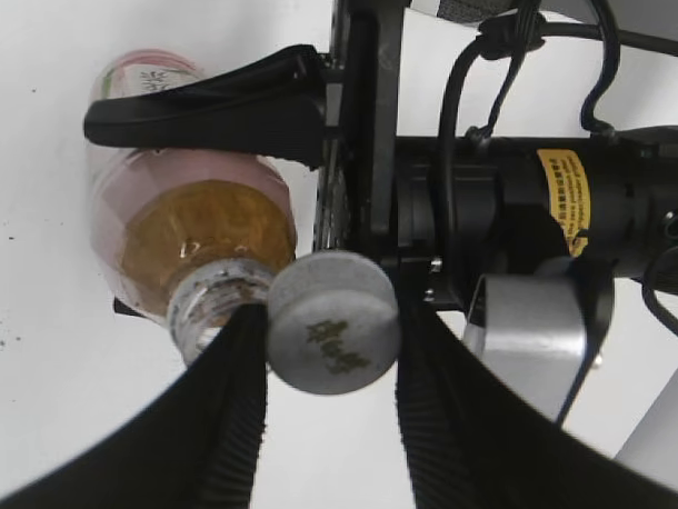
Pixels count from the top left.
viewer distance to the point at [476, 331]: 13.9 cm
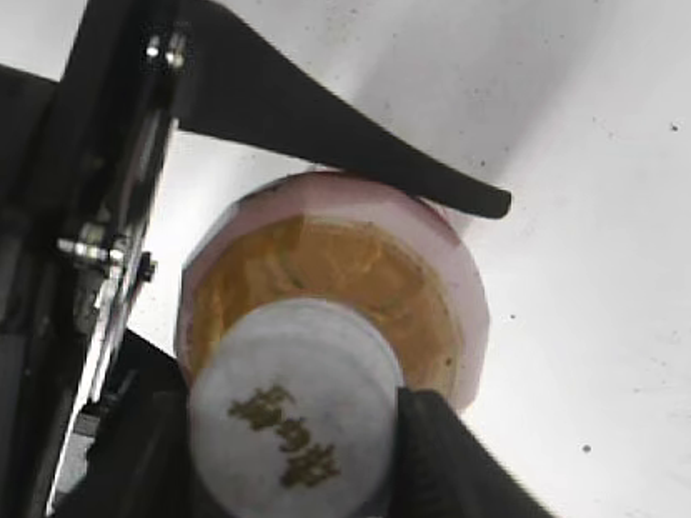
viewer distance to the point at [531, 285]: 31.9 cm
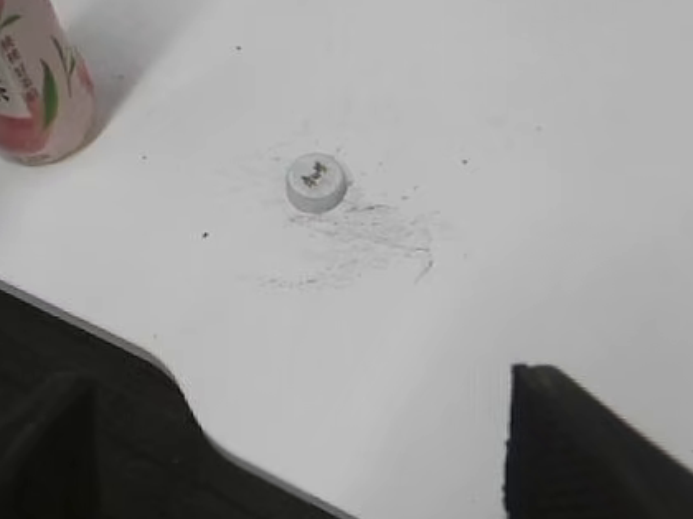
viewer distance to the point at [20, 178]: 41.8 cm
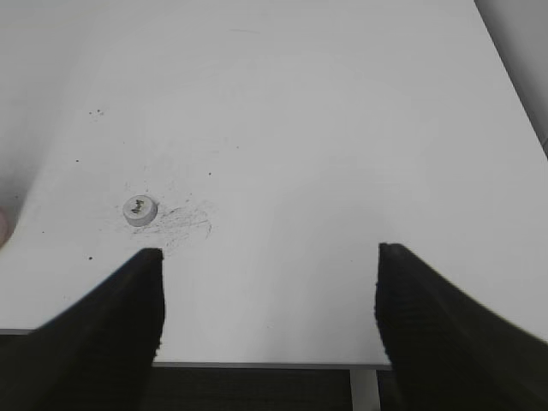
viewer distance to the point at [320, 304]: 35.4 cm
